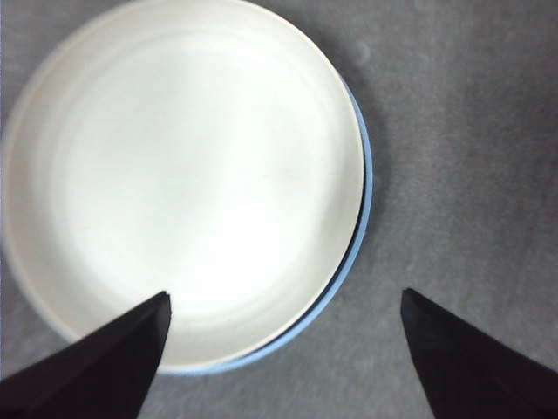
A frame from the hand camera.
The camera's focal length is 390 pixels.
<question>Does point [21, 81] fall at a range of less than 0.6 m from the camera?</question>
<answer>yep</answer>
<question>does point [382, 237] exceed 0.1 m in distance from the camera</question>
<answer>yep</answer>
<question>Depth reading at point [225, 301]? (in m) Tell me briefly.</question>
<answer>The depth is 0.225 m.</answer>
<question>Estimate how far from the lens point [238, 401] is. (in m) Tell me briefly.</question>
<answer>I'd say 0.222 m.</answer>
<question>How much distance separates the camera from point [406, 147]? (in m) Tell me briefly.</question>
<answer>Looks like 0.223 m.</answer>
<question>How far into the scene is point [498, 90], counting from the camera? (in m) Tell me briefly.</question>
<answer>Somewhere near 0.217 m.</answer>
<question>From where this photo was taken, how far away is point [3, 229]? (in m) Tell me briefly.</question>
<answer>0.241 m from the camera.</answer>
